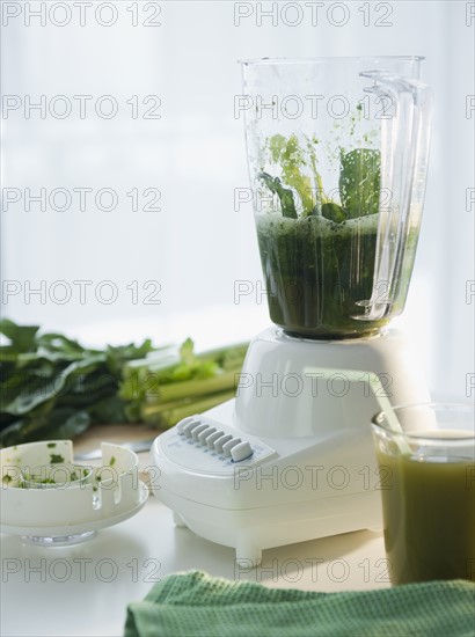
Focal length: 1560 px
I'm curious how wide the blender pitcher is. 12 cm
I'm curious how wide the blender handle is. 3 cm
How long do you think the blender is? 37 cm
In the real world, how long is the blender pitcher? 20 cm
What is the maximum extent of the blender handle? 17 cm
